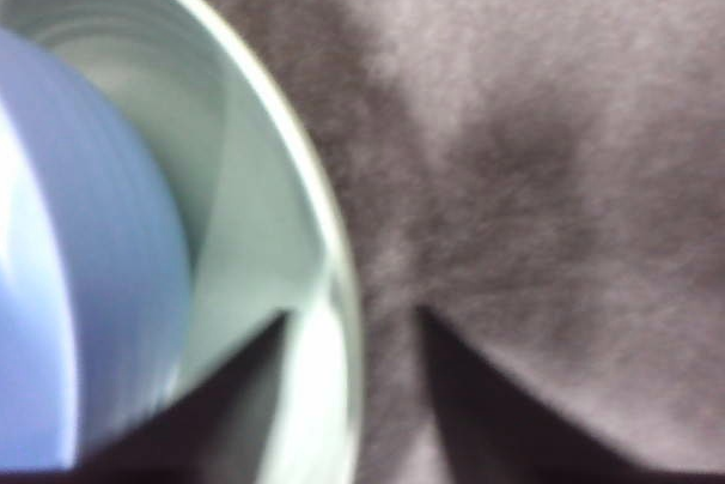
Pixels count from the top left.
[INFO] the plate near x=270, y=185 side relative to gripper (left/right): left
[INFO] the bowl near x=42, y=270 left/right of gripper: left
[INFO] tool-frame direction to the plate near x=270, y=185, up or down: up
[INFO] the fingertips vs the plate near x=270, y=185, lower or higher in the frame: lower
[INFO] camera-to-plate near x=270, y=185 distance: 11.9 centimetres
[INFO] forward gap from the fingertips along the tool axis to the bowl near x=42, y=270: 2.1 centimetres
